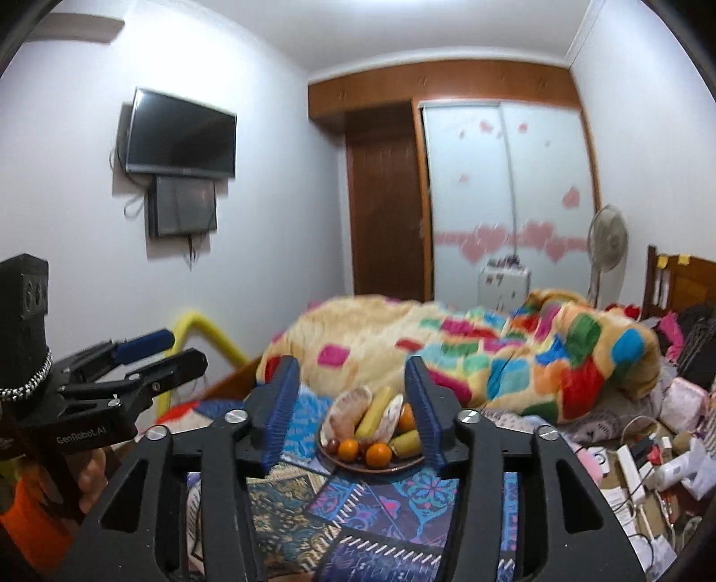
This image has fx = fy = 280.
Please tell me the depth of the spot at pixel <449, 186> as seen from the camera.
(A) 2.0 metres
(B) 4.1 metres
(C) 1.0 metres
(A) 2.0 metres
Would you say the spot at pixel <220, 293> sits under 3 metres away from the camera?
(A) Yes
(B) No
(A) Yes
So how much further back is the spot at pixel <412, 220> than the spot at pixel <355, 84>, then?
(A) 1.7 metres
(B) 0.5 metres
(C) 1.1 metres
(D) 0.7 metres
(D) 0.7 metres
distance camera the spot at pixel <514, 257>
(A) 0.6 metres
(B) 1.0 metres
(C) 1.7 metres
(C) 1.7 metres
